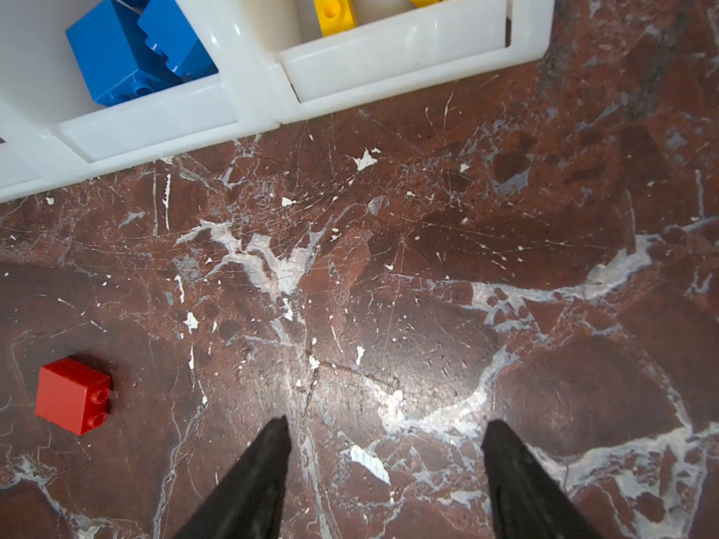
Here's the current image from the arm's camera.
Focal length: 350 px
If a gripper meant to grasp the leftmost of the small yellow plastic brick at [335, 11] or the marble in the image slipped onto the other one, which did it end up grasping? the marble
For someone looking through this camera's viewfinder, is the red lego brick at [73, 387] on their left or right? left
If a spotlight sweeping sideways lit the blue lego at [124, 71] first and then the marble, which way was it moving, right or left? right
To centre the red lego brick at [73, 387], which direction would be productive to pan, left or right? left
